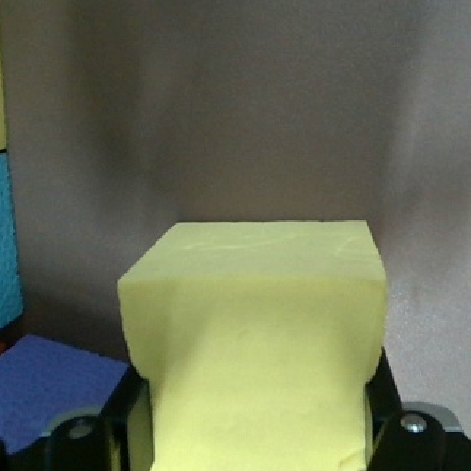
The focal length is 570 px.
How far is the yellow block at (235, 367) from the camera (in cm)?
13.4
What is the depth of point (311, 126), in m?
0.184
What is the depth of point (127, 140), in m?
0.190
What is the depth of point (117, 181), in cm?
19.2
